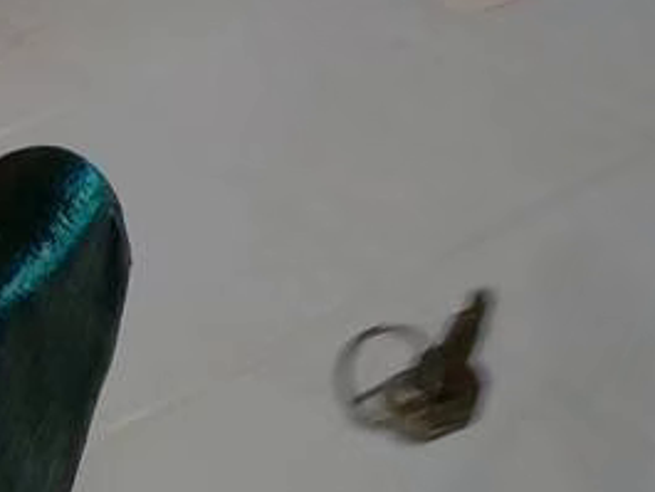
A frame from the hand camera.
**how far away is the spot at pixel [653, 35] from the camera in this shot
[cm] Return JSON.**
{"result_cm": 41.3}

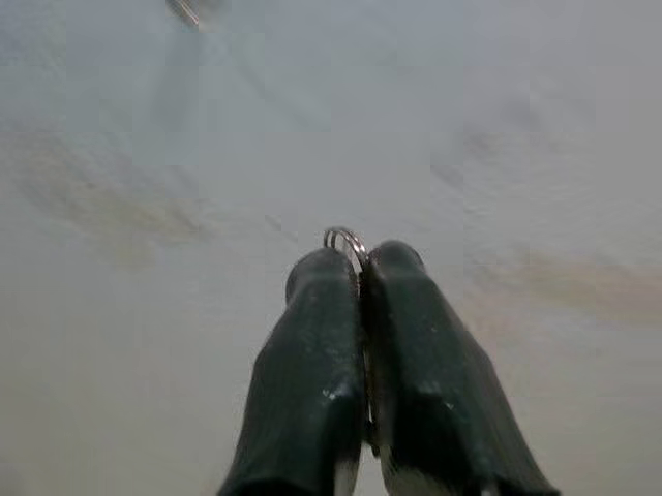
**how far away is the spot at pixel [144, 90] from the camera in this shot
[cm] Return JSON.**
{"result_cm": 20.8}

